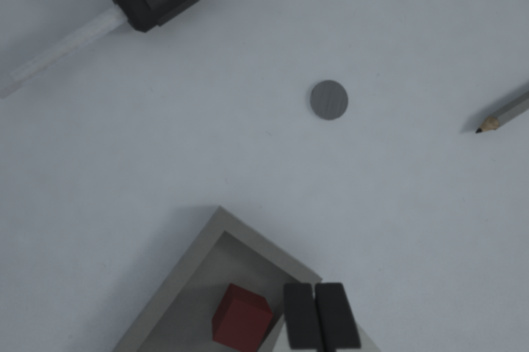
Is the coin seen at <329, 100> still farther away than 7 cm along the line the tool tip is pointing?
A: No
B: Yes
Answer: B: Yes
Is the separation between the block seen at <241, 319> and the tool tip below 10 cm?
A: No
B: Yes
Answer: B: Yes
Say the move that gets the fingers lined up with the coin seen at <329, 100>.
A: 1.9 cm to the right; 5.6 cm up
B: 1.9 cm to the right; 5.6 cm down
Answer: A: 1.9 cm to the right; 5.6 cm up
